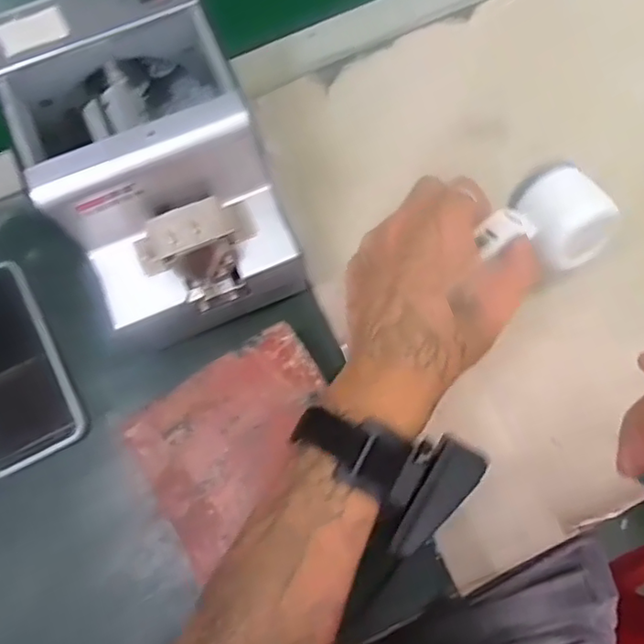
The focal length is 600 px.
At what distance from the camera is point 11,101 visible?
0.335 m

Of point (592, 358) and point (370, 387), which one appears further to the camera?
point (592, 358)

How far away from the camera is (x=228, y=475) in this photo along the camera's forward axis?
14.99 inches

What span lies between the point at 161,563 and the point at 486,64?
17.74 inches

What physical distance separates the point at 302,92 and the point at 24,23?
20.6cm

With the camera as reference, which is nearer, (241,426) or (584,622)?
(241,426)

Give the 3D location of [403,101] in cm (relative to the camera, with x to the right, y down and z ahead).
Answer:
(6.7, -17.9, 48.7)

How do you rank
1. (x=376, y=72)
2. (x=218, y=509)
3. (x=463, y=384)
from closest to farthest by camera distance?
(x=218, y=509), (x=463, y=384), (x=376, y=72)

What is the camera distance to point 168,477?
37.9cm

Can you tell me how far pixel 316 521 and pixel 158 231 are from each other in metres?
0.187

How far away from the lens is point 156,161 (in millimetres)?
328

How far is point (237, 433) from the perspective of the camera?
38.8 centimetres

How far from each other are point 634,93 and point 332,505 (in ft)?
1.368

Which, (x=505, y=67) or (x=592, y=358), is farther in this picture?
(x=505, y=67)

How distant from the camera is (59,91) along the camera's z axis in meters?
0.365

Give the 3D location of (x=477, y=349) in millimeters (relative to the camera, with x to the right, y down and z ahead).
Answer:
(85, 15, 322)

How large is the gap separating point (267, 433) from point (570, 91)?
367 millimetres

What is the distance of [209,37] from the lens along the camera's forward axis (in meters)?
0.342

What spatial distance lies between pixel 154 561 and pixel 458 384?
24.0 cm

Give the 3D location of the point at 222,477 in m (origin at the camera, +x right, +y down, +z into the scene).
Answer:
(-0.062, 0.099, 0.380)

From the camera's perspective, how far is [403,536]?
32.3 cm

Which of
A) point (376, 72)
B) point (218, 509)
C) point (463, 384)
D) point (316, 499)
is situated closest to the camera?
point (316, 499)

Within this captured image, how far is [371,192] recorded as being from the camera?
1.615 feet
